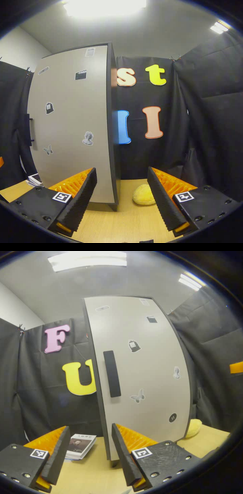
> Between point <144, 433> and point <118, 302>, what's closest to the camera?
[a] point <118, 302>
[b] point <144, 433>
b
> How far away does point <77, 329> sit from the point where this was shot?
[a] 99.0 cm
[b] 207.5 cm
a
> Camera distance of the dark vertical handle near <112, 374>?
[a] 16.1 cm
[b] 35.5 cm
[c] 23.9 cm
b
